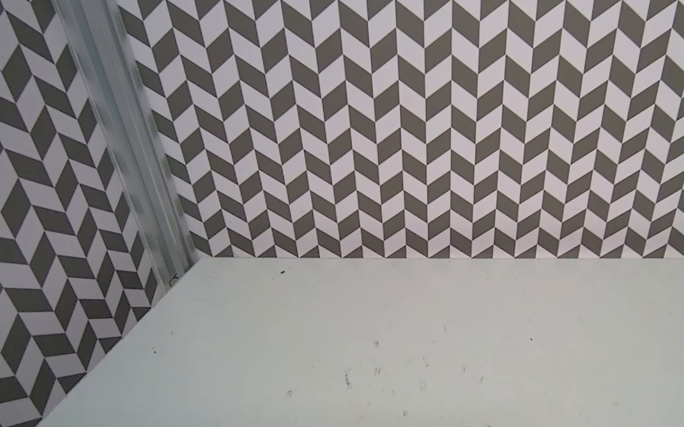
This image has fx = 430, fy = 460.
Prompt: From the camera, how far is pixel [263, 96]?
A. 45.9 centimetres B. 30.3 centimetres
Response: A

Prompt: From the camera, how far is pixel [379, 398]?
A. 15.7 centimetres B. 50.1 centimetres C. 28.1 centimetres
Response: C

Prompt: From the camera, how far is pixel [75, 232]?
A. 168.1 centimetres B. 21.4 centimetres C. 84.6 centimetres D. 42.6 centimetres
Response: D

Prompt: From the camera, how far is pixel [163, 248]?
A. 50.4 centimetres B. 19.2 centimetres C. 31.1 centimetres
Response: A

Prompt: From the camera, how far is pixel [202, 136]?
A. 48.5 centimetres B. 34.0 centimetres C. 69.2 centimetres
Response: A

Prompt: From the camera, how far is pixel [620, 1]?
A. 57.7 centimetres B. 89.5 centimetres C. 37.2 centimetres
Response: C

